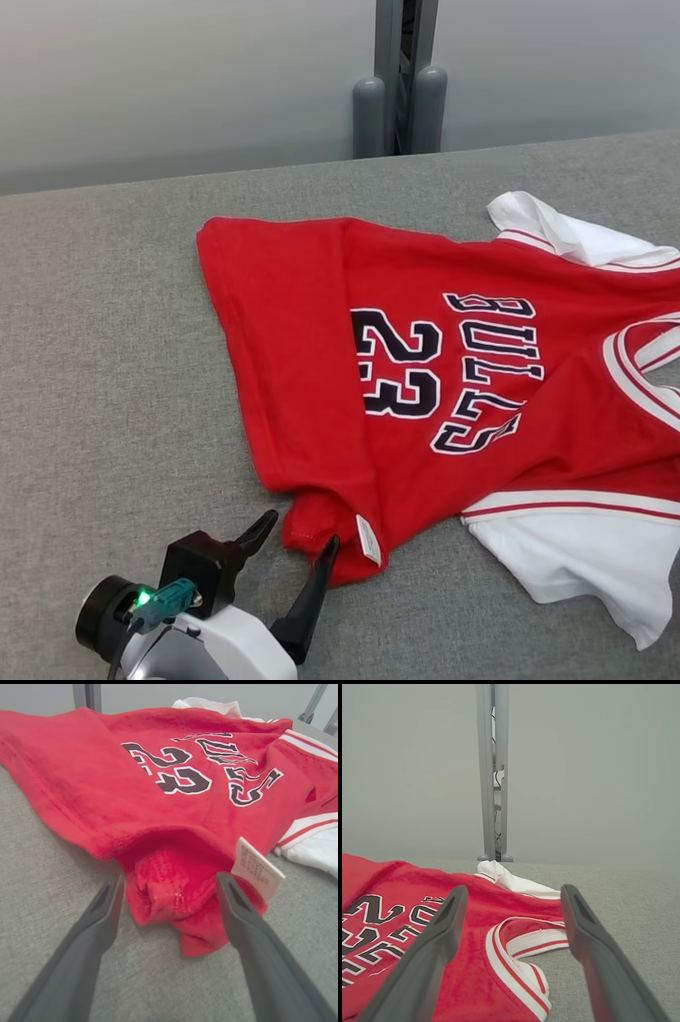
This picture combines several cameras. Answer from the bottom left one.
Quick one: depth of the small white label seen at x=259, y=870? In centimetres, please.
10.2 cm

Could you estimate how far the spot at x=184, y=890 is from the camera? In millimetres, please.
110 mm

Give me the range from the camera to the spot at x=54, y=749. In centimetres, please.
18.5 cm

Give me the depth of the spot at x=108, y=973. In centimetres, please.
10.8 cm

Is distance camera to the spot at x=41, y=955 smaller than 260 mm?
yes

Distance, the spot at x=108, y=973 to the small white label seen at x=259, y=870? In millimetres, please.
85 mm

